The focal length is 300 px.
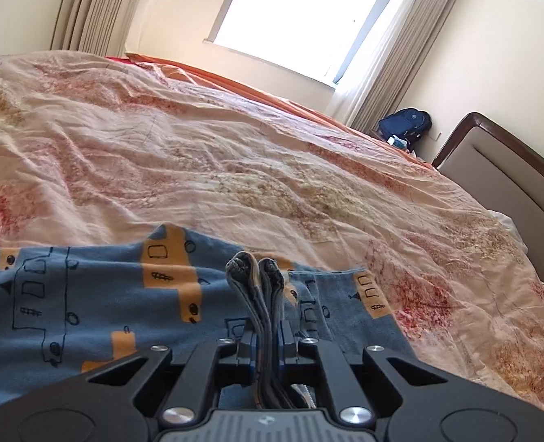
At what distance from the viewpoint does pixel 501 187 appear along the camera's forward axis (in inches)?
55.36

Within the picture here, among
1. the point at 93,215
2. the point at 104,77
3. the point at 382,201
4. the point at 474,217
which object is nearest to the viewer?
the point at 93,215

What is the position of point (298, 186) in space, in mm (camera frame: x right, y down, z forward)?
(38, -51, 437)

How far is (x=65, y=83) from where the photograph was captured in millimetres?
373

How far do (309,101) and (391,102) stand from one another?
2.677 feet

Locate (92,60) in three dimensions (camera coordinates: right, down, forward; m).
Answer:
(-0.354, -0.337, 0.468)

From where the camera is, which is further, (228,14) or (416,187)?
(228,14)

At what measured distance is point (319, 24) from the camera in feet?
9.426

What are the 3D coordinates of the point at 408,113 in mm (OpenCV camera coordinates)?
(1198, -978, 2367)

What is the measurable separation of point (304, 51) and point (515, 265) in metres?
3.270

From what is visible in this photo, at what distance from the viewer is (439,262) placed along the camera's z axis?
0.475 metres

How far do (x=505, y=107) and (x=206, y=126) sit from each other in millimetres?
2147

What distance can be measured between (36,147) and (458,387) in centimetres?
37.9

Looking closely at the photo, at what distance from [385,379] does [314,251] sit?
10.74 inches

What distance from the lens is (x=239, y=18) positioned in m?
2.660

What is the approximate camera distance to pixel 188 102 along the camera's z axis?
565 millimetres

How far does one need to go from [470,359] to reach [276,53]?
3401 millimetres

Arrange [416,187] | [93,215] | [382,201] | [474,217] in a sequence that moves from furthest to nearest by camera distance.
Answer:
[416,187] → [474,217] → [382,201] → [93,215]

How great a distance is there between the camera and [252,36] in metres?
2.836

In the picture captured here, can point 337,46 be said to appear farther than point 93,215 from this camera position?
Yes

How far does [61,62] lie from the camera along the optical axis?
1.332 feet

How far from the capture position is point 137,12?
1.773 metres

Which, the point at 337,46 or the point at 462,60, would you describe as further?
the point at 337,46
